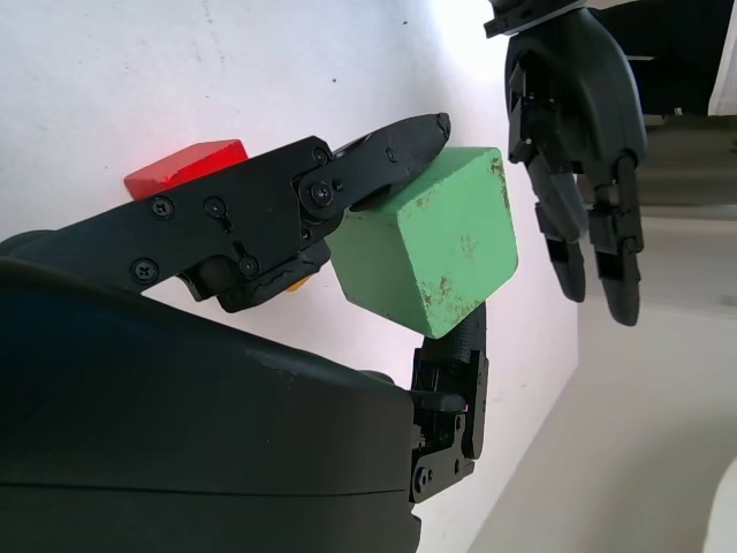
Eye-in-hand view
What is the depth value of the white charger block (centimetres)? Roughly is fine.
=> can't see any white charger block
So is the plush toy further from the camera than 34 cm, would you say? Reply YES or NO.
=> no plush toy visible
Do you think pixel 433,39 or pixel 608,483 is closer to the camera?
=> pixel 433,39
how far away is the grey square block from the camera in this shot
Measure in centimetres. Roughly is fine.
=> grey square block not visible
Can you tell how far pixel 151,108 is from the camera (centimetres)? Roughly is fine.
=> 24
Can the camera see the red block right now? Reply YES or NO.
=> YES
